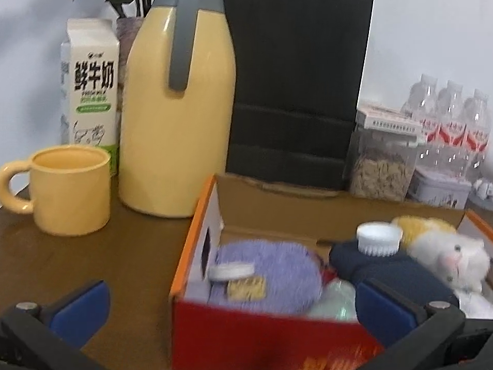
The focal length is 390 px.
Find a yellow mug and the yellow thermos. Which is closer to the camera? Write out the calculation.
Yellow mug: pixel (65, 194), depth ≈ 37.9 cm
Yellow thermos: pixel (179, 101), depth ≈ 41.9 cm
Compare the depths: 37.9 < 41.9
Closer: yellow mug
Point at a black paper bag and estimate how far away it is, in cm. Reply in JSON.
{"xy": [298, 80], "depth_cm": 55.6}
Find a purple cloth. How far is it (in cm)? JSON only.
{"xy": [272, 271], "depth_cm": 34.3}
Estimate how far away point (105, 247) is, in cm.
38.8
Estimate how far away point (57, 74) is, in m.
0.66
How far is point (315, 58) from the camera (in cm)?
54.2
